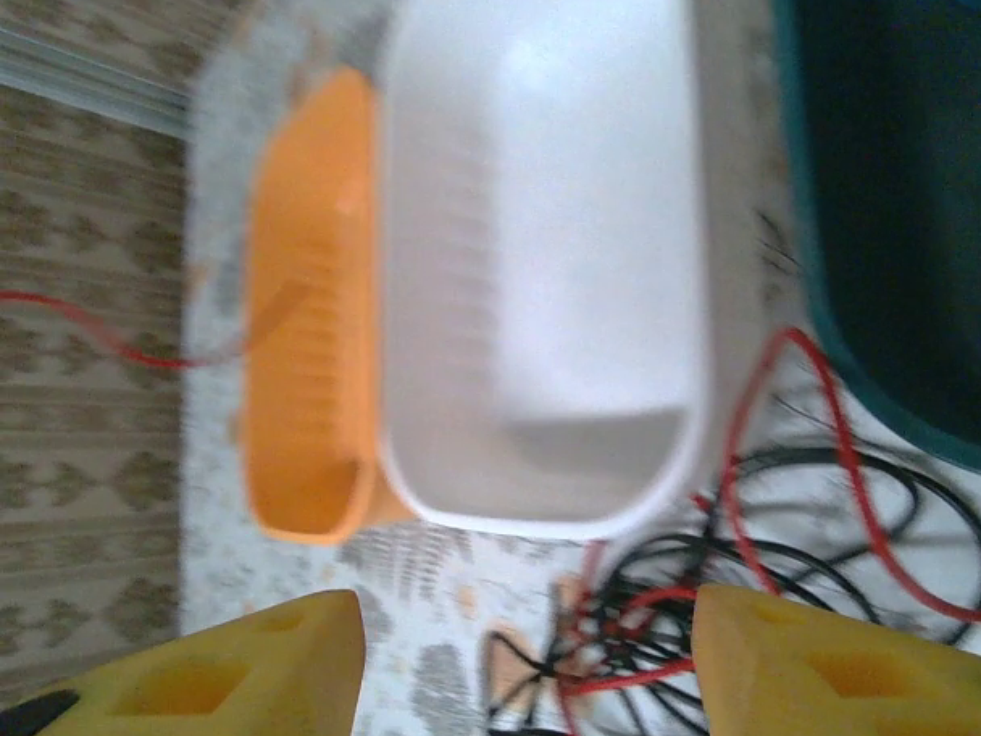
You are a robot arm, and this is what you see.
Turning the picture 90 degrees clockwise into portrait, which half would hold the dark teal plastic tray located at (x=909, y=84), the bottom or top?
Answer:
bottom
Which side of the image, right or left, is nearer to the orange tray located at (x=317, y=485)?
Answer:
left
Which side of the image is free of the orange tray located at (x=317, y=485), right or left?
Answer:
right
